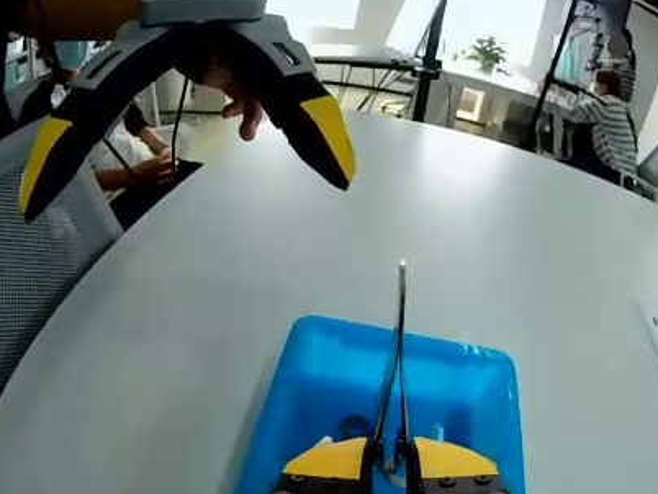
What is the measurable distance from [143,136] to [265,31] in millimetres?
940

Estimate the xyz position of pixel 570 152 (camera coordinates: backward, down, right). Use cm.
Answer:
(-184.7, -69.0, 156.7)

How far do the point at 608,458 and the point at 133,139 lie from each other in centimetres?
112.0

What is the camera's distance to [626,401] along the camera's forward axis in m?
0.18

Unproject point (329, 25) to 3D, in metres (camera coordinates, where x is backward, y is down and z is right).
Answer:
(-3.540, -2.657, -0.116)

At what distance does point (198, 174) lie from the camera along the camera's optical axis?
438 mm

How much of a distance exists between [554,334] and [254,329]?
0.24 m

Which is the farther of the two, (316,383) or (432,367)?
(316,383)

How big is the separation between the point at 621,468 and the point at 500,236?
10.94 inches

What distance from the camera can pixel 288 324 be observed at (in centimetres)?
24.5

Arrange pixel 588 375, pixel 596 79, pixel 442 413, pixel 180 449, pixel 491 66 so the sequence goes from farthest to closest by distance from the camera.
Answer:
pixel 491 66 > pixel 596 79 > pixel 588 375 > pixel 442 413 > pixel 180 449

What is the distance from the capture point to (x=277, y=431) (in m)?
0.15

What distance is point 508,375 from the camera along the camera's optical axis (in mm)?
155

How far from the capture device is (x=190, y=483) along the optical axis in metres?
0.15

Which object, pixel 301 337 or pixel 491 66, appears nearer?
pixel 301 337

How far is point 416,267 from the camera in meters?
0.30

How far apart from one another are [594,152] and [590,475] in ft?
7.52

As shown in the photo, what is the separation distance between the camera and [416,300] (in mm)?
271

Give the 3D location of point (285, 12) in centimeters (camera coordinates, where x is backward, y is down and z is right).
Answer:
(-353.7, -288.8, -66.9)

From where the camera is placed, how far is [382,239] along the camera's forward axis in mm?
335

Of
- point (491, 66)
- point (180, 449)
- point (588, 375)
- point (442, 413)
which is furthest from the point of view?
point (491, 66)

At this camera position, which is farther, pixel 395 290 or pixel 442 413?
pixel 395 290

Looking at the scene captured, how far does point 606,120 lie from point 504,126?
3.544 ft
